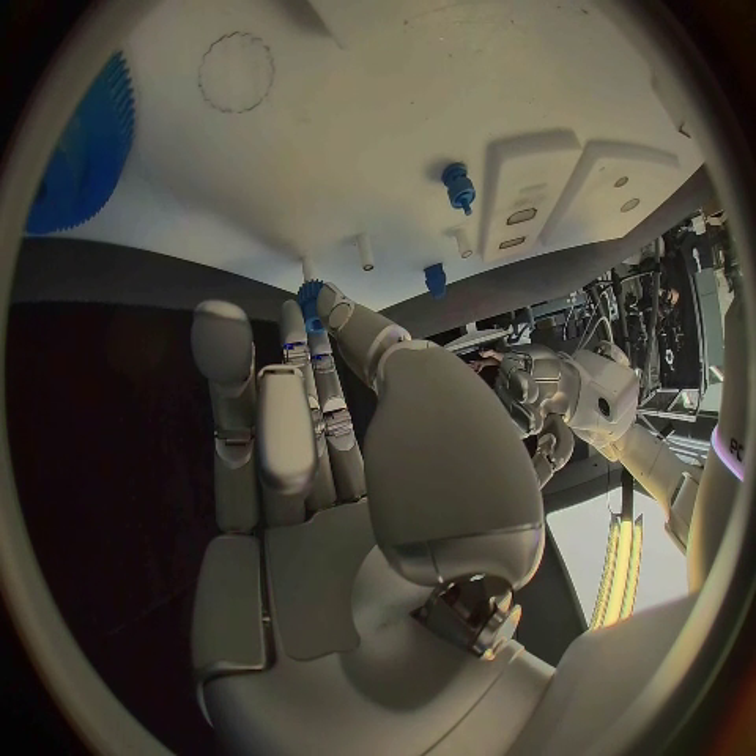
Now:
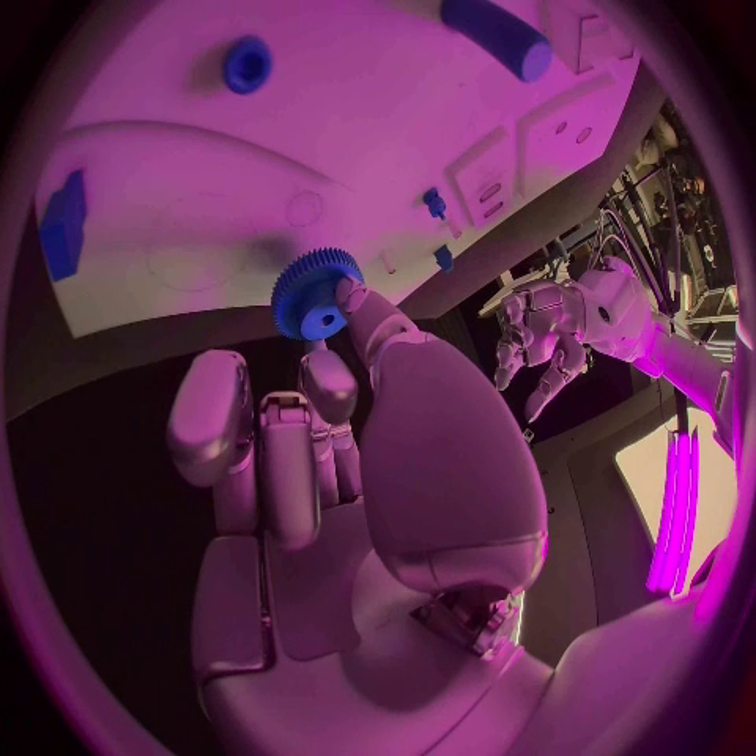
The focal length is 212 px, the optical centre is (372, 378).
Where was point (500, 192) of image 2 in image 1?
[529, 223]
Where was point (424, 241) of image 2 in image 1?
[420, 244]
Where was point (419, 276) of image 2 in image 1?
[400, 291]
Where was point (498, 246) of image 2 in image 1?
[487, 291]
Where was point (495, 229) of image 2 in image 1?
[495, 269]
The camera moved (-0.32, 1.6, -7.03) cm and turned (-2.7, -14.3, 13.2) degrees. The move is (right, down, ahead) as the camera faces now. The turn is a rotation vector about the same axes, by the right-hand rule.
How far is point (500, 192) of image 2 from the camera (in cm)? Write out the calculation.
Match in image 1: (529, 223)
Lens distortion: too large to triangulate
Depth: about 15.4 cm
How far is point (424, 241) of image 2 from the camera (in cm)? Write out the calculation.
Match in image 1: (420, 244)
Lens distortion: too large to triangulate
Depth: about 20.8 cm
